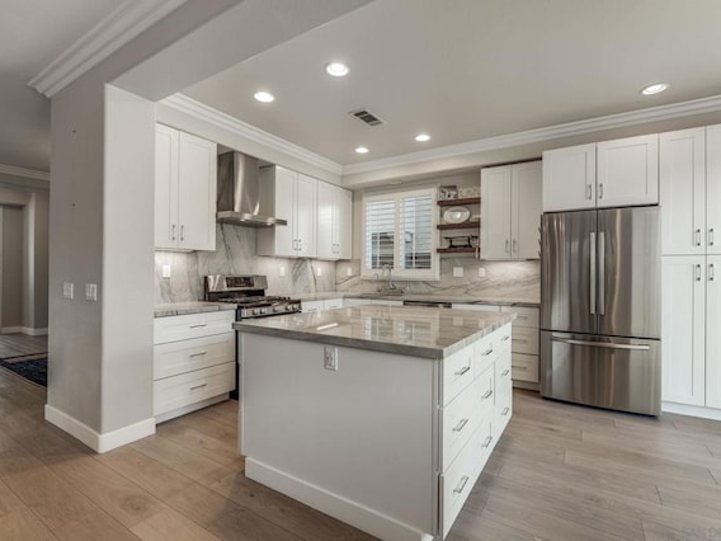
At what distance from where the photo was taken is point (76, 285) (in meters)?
2.73

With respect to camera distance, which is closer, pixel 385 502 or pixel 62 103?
pixel 385 502

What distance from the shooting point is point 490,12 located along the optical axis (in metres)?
2.07

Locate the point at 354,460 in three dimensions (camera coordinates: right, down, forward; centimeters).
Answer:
(-2, 87, 173)

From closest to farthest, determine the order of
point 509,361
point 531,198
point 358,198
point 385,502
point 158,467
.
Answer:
point 385,502 → point 158,467 → point 509,361 → point 531,198 → point 358,198

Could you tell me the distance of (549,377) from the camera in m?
3.45

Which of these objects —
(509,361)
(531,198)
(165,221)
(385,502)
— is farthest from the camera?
(531,198)

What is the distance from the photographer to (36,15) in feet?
7.19

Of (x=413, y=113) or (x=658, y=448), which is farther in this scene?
(x=413, y=113)

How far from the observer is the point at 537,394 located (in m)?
3.68

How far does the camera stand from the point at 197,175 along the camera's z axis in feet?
11.5

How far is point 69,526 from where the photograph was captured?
178 centimetres

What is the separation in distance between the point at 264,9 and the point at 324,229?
3.39 meters

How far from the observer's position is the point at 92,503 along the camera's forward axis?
6.39 feet

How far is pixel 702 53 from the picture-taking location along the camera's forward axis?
243cm

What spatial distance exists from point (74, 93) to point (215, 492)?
113 inches

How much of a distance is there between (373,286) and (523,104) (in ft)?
9.91

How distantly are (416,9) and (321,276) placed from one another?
3877mm

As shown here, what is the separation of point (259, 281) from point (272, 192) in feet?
3.35

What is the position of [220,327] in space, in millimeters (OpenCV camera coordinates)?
(-1233, 498, 3368)

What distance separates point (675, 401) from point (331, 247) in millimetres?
3939

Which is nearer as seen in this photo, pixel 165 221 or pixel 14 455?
pixel 14 455

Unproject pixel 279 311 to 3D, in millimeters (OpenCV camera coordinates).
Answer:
(-783, 403, 3713)
